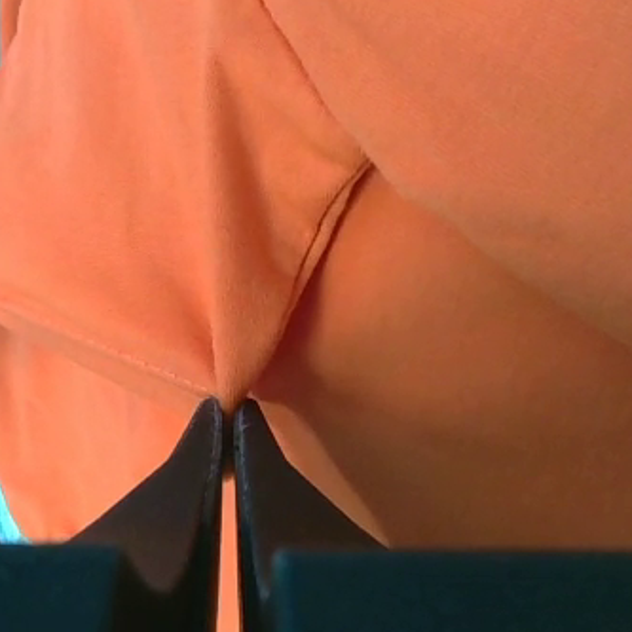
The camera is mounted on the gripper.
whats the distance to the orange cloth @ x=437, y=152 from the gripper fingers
Approximately 2.7in.
